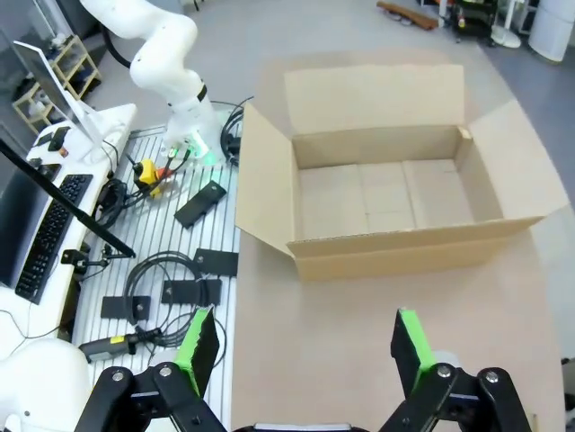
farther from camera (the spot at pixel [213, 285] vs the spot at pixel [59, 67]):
The spot at pixel [59, 67]
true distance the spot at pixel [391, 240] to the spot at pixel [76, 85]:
351.4 cm
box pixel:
[395, 193]
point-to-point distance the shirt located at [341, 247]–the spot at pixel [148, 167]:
No shirt in this image
